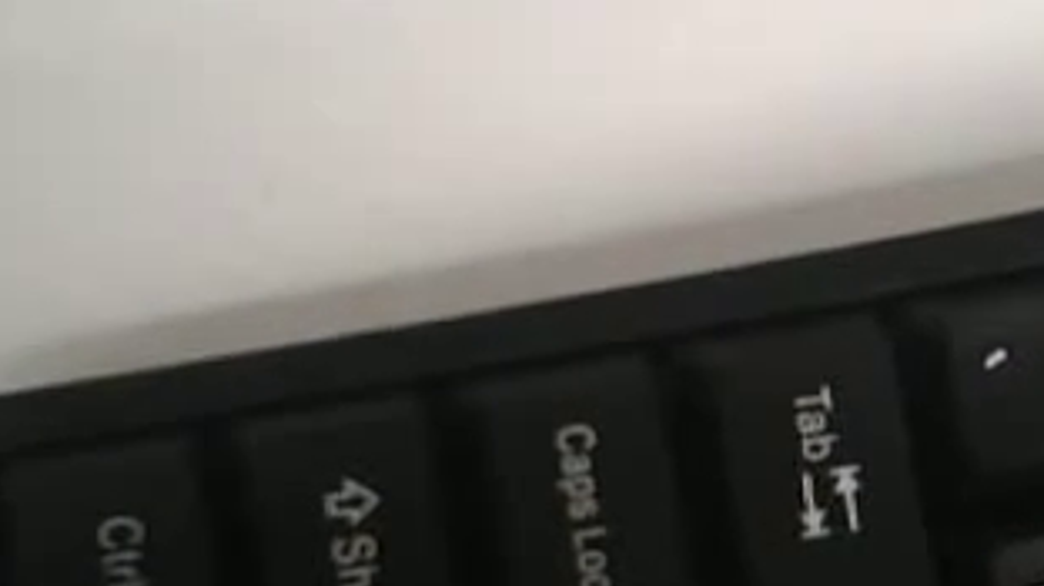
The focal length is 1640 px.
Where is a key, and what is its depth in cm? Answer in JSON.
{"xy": [804, 406], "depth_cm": 13.2}
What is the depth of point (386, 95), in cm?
15.5
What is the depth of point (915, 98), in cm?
15.5
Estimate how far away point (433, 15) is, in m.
0.156
